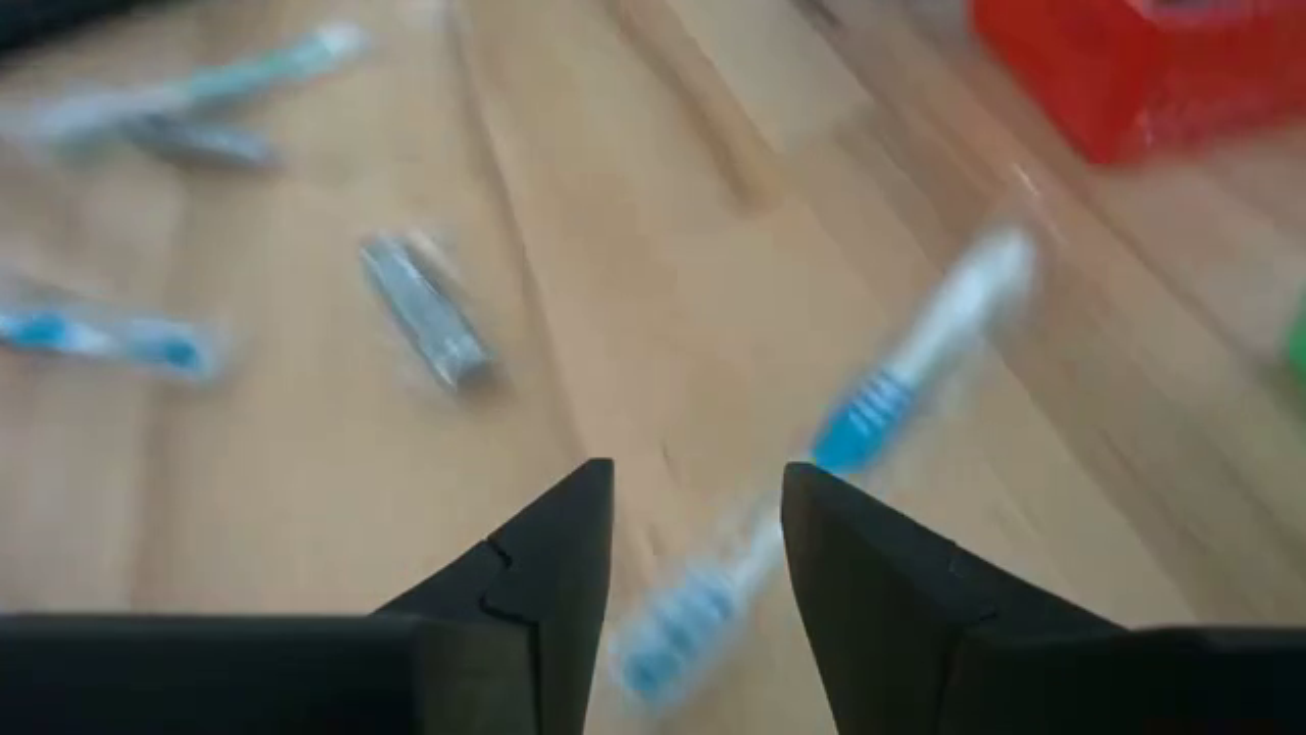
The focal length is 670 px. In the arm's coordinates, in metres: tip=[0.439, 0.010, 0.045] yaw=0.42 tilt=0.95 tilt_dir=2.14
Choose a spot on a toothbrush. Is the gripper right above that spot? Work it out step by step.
Toothbrush: at (664, 652)
Where the gripper would land: (741, 575)
Gap right in the image ≈ -0.017 m
Gap up in the image ≈ -0.019 m
Image right, in the arm's axes = (cos(yaw), sin(yaw)) = (cos(0.42), sin(0.42)) = (0.913, 0.408)
Image up, in the arm's axes = (-sin(yaw), cos(yaw)) = (-0.408, 0.913)
Move = gap right × image right + gap up × image up = -0.017 × (0.913, 0.408) + (-0.019) × (-0.408, 0.913) = (-0.008, -0.024) m
Goal = tip + move = (0.439, 0.010) + (-0.008, -0.024) = (0.431, -0.014) m
Length of the move = √((-0.008)² + (-0.024)²) = 0.025 m
Lined up (within 0.02 m)? 0.025 ≥ 0.02, so no
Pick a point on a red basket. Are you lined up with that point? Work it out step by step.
Red basket: at (1153, 74)
Where the gripper would land: (741, 575)
Gap right in the image ≈ 0.111 m
Gap up in the image ≈ 0.105 m
Image right, in the arm's axes = (cos(yaw), sin(yaw)) = (cos(0.42), sin(0.42)) = (0.913, 0.408)
Image up, in the arm's axes = (-sin(yaw), cos(yaw)) = (-0.408, 0.913)
Move = gap right × image right + gap up × image up = 0.111 × (0.913, 0.408) + 0.105 × (-0.408, 0.913) = (0.059, 0.141) m
Goal = tip + move = (0.439, 0.010) + (0.059, 0.141) = (0.498, 0.151) m
Length of the move = √(0.059² + 0.141²) = 0.153 m
Lined up (within 0.02 m)? 0.153 ≥ 0.02, so no
